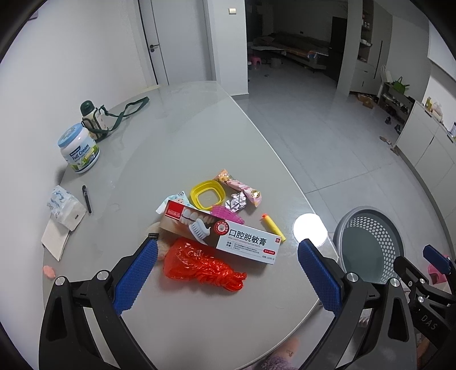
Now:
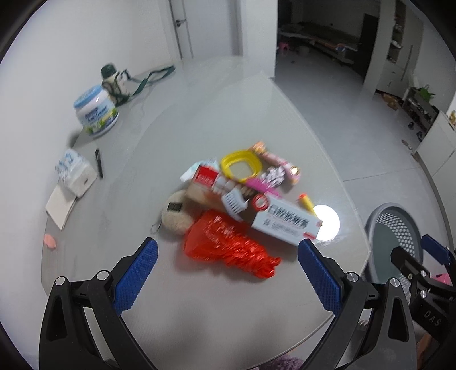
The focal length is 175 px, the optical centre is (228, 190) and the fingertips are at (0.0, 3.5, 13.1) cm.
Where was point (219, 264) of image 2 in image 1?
[194, 281]
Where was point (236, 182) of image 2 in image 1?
[200, 212]
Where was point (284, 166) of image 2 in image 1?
[245, 191]
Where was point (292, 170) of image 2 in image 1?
[253, 194]
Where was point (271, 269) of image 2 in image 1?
[239, 282]
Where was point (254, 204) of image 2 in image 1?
[216, 229]
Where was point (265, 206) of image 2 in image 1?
[225, 230]
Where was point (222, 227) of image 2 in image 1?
[192, 251]
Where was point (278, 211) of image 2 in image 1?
[237, 234]
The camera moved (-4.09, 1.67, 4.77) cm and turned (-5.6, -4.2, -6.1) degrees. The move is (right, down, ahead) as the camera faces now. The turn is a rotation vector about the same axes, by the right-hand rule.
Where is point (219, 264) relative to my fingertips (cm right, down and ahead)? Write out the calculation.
In image 1: (194, 281)
Lens distortion: too large to triangulate
Estimated depth ≈ 26.5 cm
Right of the camera ≈ -1.4 cm
Down from the camera ≈ 11.9 cm
From the fingertips = (right, down, depth) - fingertips = (-1.4, 11.9, 26.5) - (0.0, 3.5, 13.1) = (-1.4, 8.4, 13.4) cm
Between the fingers? no
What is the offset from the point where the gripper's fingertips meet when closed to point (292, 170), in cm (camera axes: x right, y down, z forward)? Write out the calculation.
In image 1: (253, 194)
Lens distortion: too large to triangulate
Estimated depth ≈ 30.9 cm
Right of the camera ≈ 11.9 cm
Down from the camera ≈ -3.7 cm
From the fingertips = (right, down, depth) - fingertips = (11.9, -3.7, 30.9) - (0.0, 3.5, 13.1) = (11.9, -7.2, 17.8) cm
Between the fingers? no
